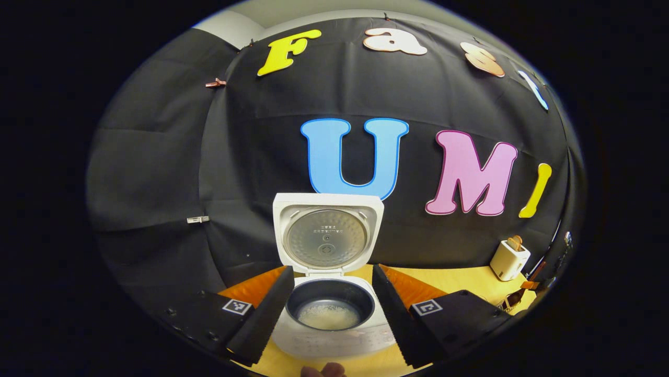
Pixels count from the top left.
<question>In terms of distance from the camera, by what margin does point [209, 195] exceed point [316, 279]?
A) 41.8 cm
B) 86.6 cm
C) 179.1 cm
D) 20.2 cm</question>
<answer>D</answer>
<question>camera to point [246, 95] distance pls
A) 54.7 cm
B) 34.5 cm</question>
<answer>A</answer>
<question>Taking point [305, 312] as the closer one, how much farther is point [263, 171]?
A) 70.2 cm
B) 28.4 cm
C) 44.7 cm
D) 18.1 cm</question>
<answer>B</answer>
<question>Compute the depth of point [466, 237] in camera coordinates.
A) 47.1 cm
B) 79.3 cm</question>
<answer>A</answer>
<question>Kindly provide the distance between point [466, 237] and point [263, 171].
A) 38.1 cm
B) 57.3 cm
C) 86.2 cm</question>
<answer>C</answer>
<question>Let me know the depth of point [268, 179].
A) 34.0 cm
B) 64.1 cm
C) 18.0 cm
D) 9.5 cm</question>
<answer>B</answer>
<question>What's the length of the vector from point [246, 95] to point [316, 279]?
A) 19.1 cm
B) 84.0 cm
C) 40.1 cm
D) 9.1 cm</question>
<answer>B</answer>
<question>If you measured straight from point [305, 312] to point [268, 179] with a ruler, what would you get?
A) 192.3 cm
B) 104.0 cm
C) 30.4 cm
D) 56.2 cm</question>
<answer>D</answer>
